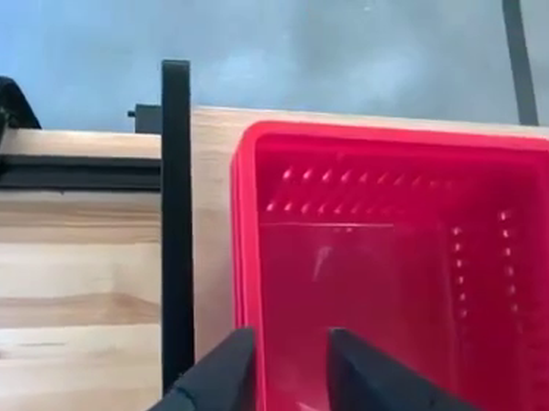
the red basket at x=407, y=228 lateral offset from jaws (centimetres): right: 5.9
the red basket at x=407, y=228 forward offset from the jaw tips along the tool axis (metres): 0.114
